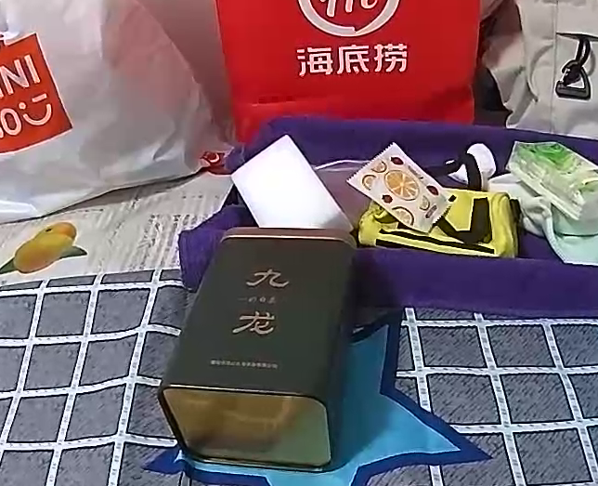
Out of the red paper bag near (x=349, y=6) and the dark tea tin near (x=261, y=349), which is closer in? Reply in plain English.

Measured from the camera, the closer of the red paper bag near (x=349, y=6) and the dark tea tin near (x=261, y=349) is the dark tea tin.

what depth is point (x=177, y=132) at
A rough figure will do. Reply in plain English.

Along the camera's viewing axis, point (x=177, y=132) is 50 cm out.

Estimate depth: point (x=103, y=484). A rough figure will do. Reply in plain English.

Point (x=103, y=484) lies at roughly 26 cm from the camera.

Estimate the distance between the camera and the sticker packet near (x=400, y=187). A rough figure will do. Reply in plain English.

Along the camera's viewing axis, the sticker packet near (x=400, y=187) is 39 cm out.

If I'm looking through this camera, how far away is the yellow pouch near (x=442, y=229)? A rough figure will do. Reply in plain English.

The estimated depth of the yellow pouch near (x=442, y=229) from the camera is 38 cm.

